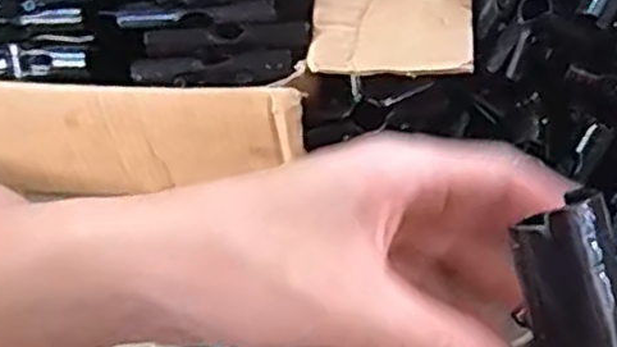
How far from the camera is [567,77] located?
2.233 feet

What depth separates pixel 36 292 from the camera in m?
0.259

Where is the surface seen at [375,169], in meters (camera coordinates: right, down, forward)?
(0.022, -0.001, 0.261)

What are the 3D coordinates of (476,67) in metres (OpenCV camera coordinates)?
(0.145, -0.091, 0.676)

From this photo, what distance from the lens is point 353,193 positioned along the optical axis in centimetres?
25.4

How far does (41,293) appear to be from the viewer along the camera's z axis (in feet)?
0.850

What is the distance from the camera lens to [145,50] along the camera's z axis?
0.695 m

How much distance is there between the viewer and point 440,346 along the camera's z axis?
229 millimetres

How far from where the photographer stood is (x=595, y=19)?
24.90 inches

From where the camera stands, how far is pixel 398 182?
26.1cm

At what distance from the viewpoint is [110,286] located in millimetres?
254
